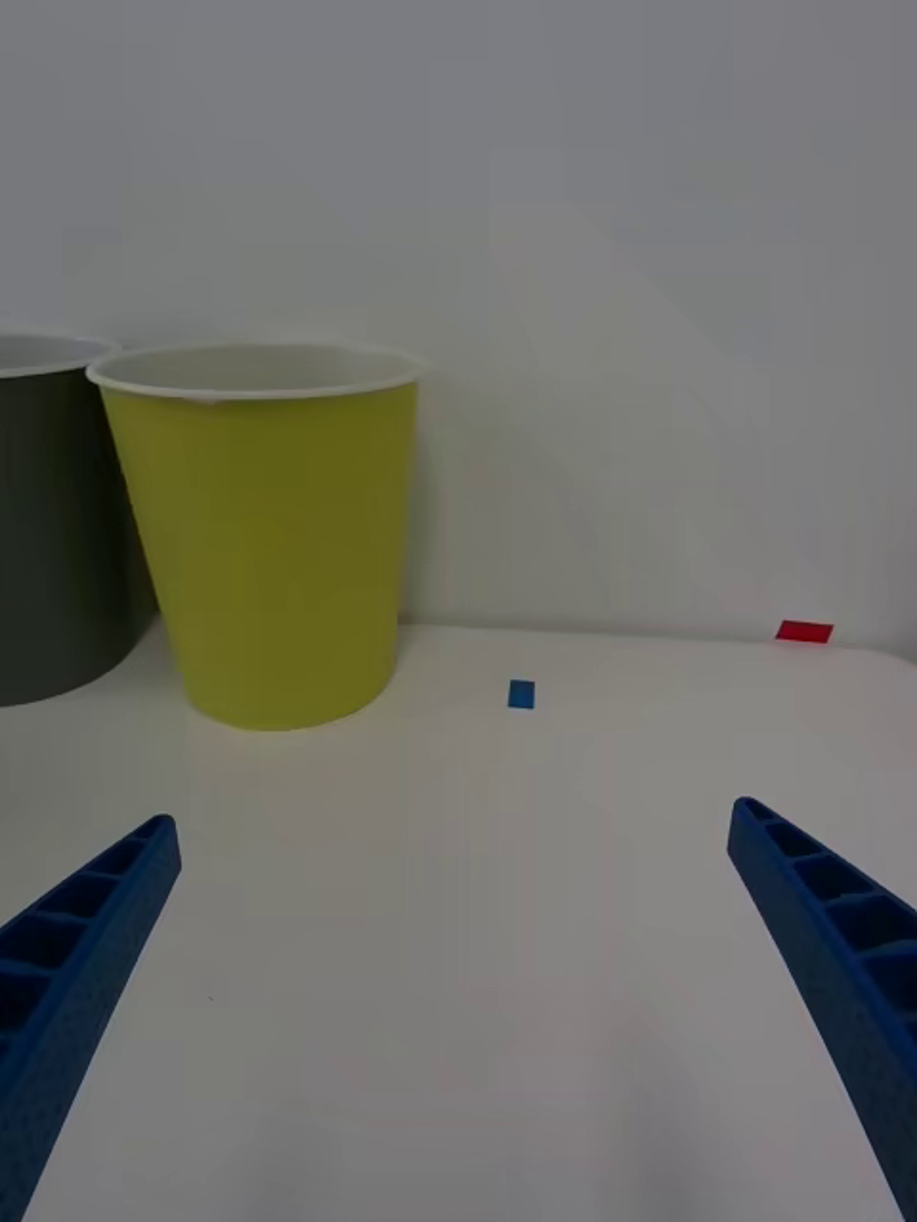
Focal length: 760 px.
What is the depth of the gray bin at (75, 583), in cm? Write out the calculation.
Actual size ≈ 26.0 cm
Edges: (77, 340), (77, 686)
Size in the image = 686 - 340 = 346 px
Distance = focal length × actual size / size in the image = 760 × 26.0 / 346 = 57.1 cm
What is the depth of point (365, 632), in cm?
50.2
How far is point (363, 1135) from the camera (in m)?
0.280
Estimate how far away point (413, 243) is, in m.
0.509
